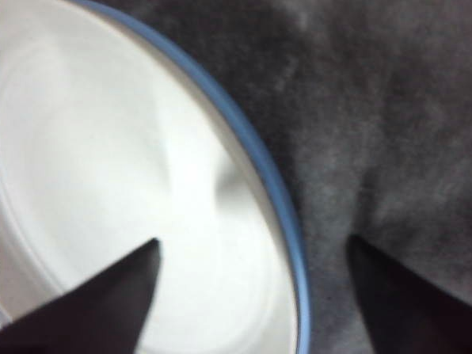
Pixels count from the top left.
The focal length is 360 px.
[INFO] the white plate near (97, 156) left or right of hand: Left.
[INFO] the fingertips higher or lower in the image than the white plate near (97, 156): Lower.
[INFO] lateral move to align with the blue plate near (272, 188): Right by 0.4 cm.
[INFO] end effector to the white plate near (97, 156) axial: 5.4 cm.
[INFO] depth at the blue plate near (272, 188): 10.0 cm.
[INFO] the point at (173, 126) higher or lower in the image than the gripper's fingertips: Higher.
